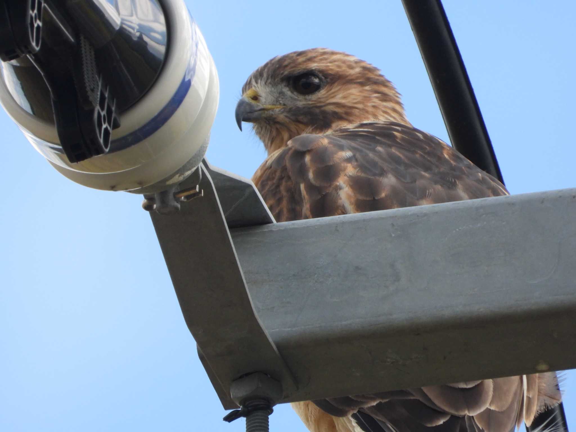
the nut at pixel (x=256, y=389) span (meters) = 0.026
